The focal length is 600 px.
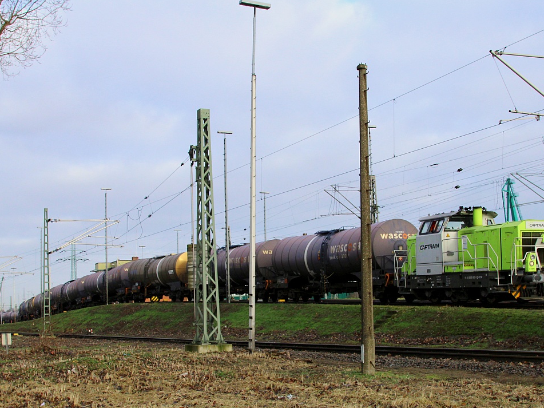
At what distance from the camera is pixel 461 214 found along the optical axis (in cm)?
2308

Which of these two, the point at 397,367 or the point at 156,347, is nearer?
the point at 397,367

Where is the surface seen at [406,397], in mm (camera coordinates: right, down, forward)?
(2221, 3187, 9954)

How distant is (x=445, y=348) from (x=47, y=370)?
429 inches

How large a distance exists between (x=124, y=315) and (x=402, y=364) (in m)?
28.5

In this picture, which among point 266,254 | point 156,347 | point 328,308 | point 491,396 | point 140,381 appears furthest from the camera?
point 266,254

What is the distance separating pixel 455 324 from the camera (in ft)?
63.6

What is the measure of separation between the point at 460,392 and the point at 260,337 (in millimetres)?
15246

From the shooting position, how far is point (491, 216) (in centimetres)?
2300

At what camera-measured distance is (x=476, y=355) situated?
15112 mm

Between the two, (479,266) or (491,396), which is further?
(479,266)

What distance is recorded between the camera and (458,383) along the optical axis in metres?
11.3

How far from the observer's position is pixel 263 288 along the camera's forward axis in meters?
33.9

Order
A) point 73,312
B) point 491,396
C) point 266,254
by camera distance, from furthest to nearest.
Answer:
point 73,312 → point 266,254 → point 491,396

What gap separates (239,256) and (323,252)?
795cm

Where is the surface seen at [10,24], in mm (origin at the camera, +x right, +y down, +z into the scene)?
(-6198, -4259, 13960)

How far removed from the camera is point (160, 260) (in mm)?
44728

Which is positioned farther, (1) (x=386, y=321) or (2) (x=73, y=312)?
(2) (x=73, y=312)

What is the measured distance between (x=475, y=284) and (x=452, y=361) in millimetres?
7436

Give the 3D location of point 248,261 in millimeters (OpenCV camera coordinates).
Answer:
(-1343, 3294, 34074)

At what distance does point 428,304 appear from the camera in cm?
2523

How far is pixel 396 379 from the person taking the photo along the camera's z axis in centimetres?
1211

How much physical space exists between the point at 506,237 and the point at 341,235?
884 cm
